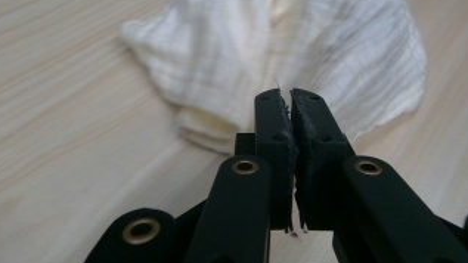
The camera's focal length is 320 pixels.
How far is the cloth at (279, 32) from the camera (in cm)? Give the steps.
Actual size: about 16.9 cm
Endpoints: (126, 45), (413, 21)
Size in pixels = sqrt((413 - 126)^2 + (45 - 21)^2) = 288 px
Distance = focal length * actual size / size in pixels = 320 * 16.9 / 288 = 18.8 cm
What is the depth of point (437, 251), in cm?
4.9
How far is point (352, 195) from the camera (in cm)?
6.7
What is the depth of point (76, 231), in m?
0.141
